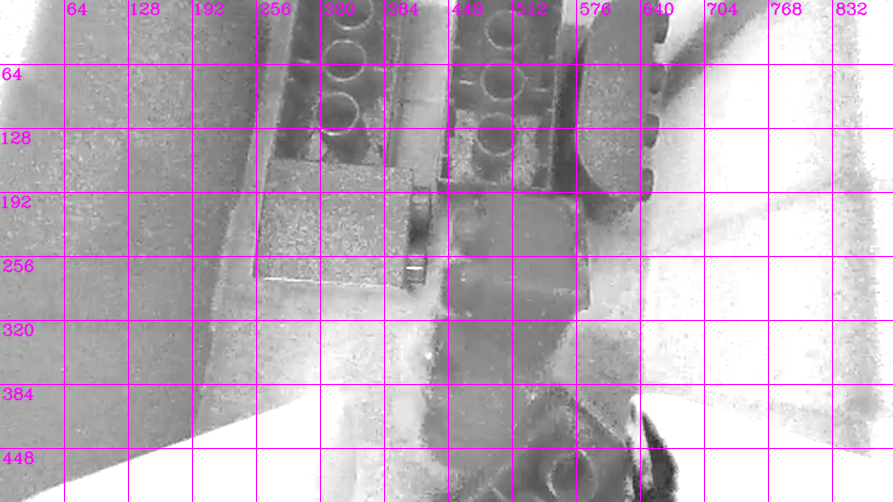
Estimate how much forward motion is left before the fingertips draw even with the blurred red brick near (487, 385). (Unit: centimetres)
It's 4.7 centimeters.

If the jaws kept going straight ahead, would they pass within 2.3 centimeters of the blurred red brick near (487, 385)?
No

